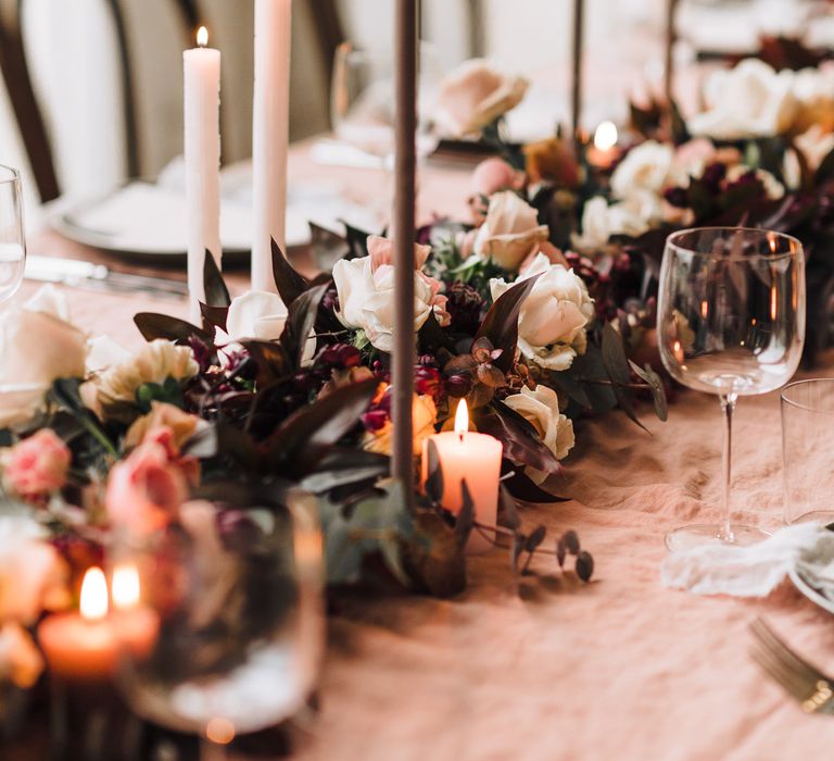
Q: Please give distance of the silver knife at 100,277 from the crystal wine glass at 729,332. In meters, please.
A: 0.661
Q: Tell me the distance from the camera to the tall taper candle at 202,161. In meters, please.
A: 1.222
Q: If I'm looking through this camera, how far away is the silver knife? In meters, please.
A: 1.540
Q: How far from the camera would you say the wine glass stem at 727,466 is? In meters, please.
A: 1.116
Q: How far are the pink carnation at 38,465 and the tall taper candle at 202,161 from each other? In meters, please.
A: 0.350
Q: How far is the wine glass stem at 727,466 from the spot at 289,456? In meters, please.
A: 0.289
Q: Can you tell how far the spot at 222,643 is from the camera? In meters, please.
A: 0.818
